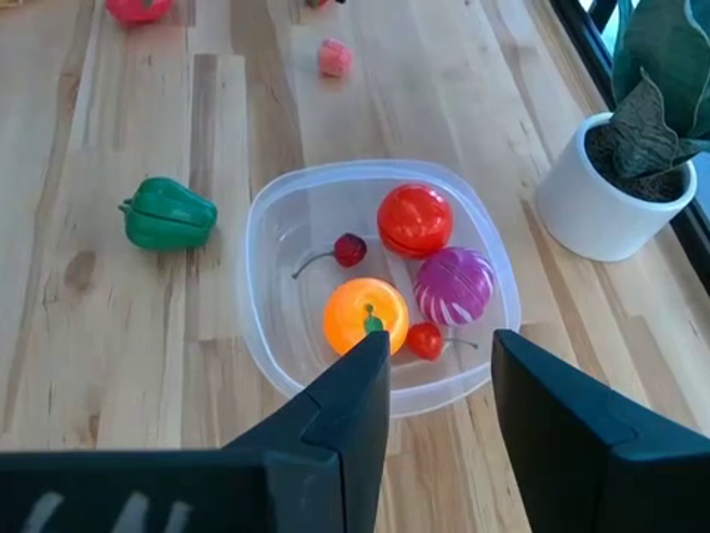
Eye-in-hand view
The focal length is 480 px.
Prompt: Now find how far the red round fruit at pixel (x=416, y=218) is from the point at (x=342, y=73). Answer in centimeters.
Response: Approximately 20.4 cm.

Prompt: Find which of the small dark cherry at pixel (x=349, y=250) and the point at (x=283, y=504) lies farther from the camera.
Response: The small dark cherry at pixel (x=349, y=250).

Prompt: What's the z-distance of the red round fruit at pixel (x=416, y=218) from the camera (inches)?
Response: Approximately 12.6 in.

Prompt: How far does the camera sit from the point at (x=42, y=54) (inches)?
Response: Approximately 16.9 in.

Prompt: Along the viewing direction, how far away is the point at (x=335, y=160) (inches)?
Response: Approximately 15.9 in.

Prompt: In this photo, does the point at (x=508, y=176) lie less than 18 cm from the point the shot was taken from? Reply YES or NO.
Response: NO.

